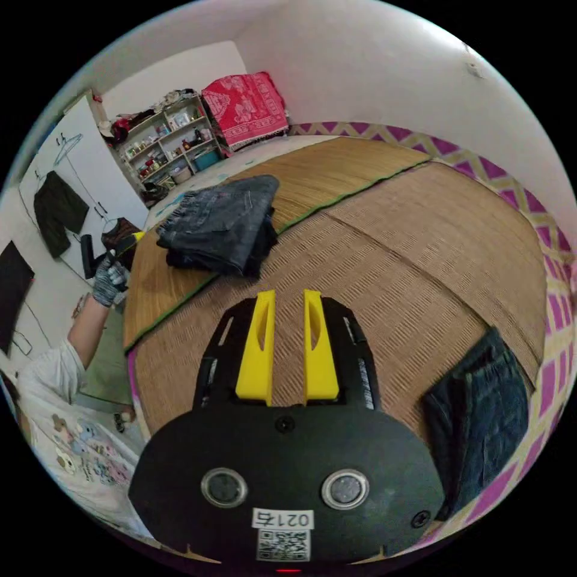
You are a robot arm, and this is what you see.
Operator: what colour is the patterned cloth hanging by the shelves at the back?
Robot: Red and white
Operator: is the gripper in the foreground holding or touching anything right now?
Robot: No, its jaws are open with nothing between them.
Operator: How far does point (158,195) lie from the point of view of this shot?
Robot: 156.1 cm
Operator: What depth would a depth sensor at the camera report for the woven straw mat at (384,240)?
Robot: 43.8 cm
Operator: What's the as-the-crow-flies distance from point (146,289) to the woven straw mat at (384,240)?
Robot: 89.6 cm
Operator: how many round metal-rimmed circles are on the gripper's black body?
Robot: There are two.
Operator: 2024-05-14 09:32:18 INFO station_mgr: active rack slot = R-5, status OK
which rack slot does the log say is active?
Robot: The active rack slot is R-5.
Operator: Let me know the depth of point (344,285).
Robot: 38.8 cm
